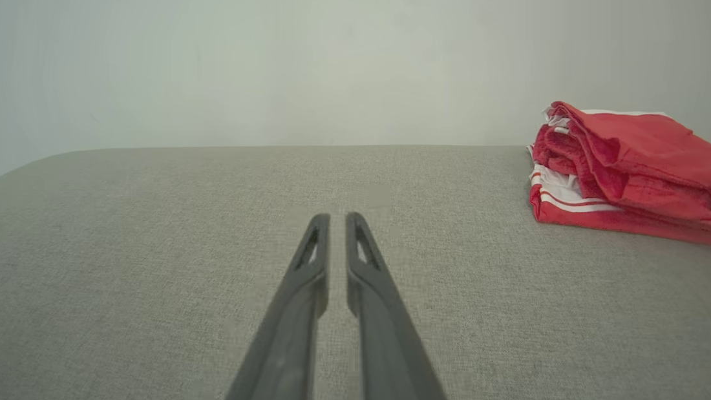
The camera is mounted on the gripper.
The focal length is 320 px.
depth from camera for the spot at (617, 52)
around 51.5 cm
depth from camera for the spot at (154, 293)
around 23.6 cm
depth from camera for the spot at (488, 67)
around 55.2 cm
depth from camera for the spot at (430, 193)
around 32.9 cm
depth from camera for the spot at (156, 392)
around 18.3 cm
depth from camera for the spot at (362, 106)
around 61.7 cm
